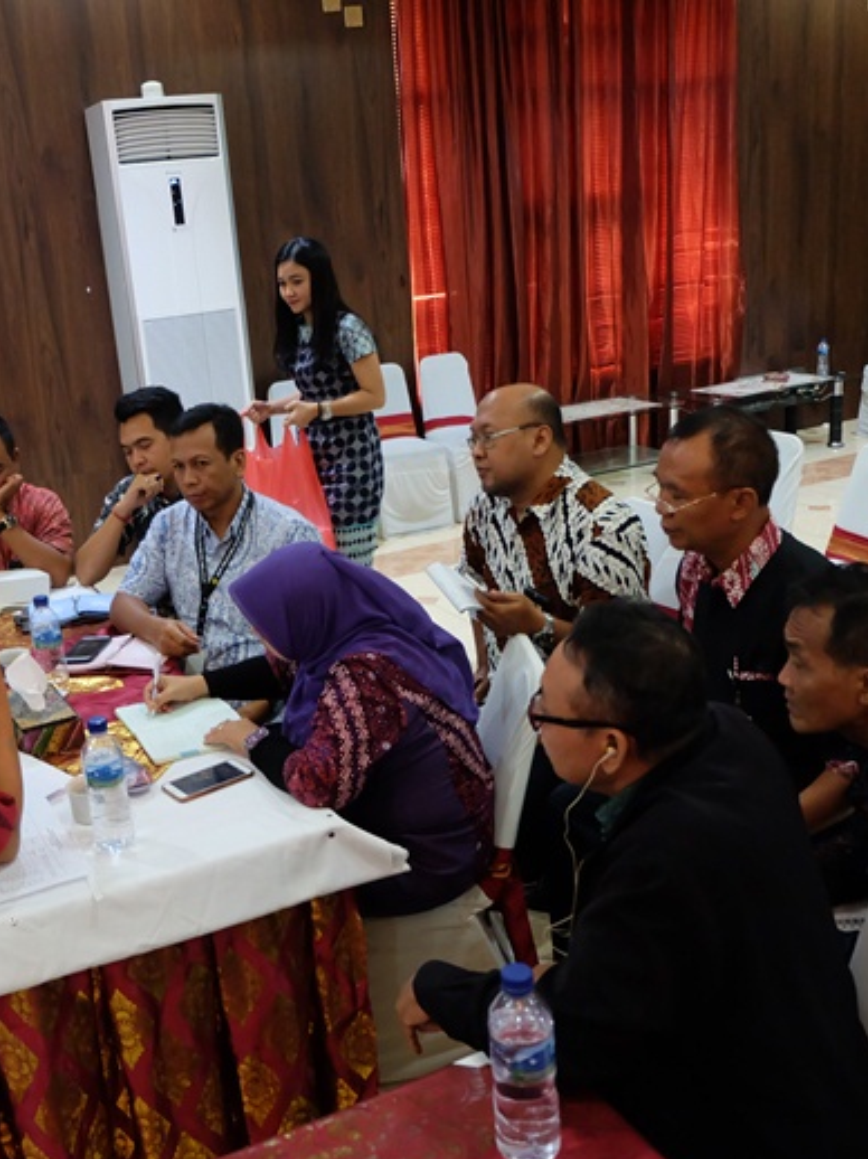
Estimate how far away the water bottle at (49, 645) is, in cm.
274.0
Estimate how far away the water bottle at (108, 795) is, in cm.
197.8
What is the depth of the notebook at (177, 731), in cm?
236.7
